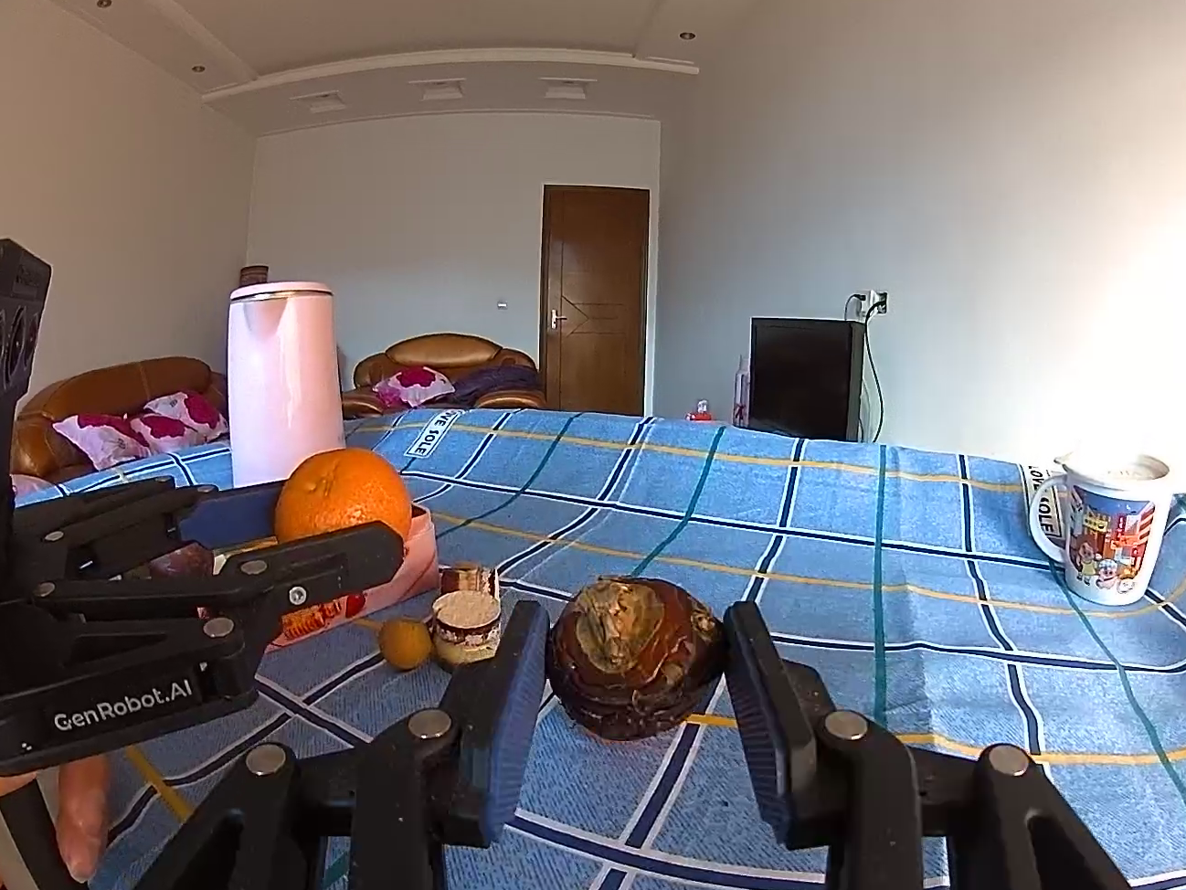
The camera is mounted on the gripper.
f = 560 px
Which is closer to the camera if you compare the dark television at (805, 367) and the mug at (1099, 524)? the mug
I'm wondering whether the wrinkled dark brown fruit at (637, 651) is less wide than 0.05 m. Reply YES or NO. YES
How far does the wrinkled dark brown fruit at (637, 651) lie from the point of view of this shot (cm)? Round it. about 11 cm
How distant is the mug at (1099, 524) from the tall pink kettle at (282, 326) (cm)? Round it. about 70 cm
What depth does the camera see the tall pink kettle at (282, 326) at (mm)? about 460 mm
